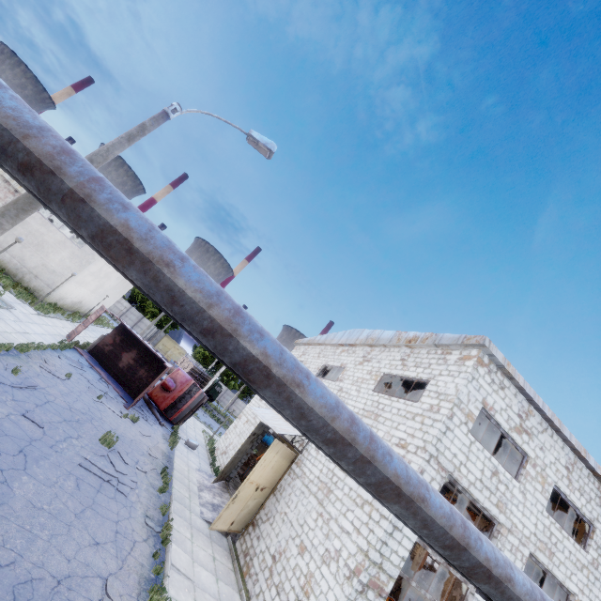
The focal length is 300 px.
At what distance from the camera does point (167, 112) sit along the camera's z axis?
7629 mm

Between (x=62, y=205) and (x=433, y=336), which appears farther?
(x=433, y=336)

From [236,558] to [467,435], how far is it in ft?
32.7

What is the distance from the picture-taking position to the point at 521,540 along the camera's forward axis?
10102 mm

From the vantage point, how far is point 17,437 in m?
8.32

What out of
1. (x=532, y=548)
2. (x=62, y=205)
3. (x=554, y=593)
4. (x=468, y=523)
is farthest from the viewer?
(x=554, y=593)

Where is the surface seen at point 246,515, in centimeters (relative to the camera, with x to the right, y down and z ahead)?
(-229, 908, 1272)

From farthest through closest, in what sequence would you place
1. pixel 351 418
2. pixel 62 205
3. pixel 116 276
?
pixel 116 276 → pixel 351 418 → pixel 62 205

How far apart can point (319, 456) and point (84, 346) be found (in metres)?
18.1

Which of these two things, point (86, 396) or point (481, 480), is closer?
point (481, 480)

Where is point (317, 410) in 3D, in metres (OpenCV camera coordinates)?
(0.20, 1.24, 3.38)

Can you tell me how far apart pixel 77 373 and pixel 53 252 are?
13452mm

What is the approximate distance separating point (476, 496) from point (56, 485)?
40.2ft

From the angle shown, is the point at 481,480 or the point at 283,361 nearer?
the point at 283,361

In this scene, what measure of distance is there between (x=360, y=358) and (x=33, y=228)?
27.0 metres

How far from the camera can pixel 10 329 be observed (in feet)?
47.8

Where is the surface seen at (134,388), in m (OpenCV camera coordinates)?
(-10.87, 5.76, 19.70)

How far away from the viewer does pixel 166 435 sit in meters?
18.3

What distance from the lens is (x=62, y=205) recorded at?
282 cm

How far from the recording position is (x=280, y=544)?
35.6 feet

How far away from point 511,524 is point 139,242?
13.7 m

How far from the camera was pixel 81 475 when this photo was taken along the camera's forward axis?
8969mm

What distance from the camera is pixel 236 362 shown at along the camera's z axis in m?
3.21
